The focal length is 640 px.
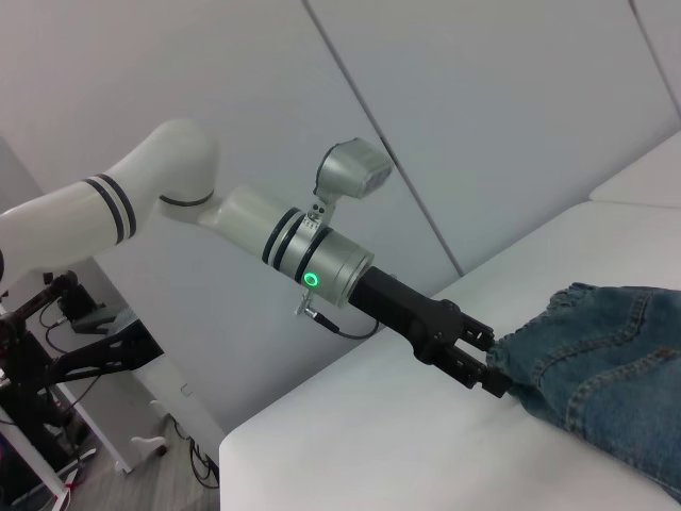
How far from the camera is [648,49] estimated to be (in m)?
0.927

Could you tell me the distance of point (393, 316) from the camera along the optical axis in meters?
0.543

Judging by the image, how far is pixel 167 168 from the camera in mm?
540

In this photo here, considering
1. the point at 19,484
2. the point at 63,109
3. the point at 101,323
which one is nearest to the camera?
the point at 63,109

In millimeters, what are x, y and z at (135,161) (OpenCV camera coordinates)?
(-174, -79, 532)

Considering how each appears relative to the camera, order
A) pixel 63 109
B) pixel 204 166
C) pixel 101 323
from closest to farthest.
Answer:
pixel 204 166, pixel 63 109, pixel 101 323

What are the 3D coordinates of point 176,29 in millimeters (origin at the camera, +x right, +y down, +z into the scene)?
(-206, -273, 779)

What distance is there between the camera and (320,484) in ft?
2.171

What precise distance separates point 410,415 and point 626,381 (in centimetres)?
23.9

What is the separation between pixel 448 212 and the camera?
921 millimetres

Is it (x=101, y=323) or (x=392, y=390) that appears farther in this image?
(x=101, y=323)

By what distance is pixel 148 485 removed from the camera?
258.3cm

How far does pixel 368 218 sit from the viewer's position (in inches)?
35.13

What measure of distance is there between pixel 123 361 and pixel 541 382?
1.269 m

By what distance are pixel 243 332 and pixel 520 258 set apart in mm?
400

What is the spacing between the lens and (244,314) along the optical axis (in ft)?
2.906

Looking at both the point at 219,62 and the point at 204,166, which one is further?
the point at 219,62

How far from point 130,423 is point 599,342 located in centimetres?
272.9

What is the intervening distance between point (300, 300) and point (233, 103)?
279 millimetres

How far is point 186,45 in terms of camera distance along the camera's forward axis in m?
0.785

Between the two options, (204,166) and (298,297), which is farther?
(298,297)

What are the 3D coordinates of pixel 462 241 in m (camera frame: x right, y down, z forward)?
(0.167, -0.023, 0.939)

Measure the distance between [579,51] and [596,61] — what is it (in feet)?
0.101
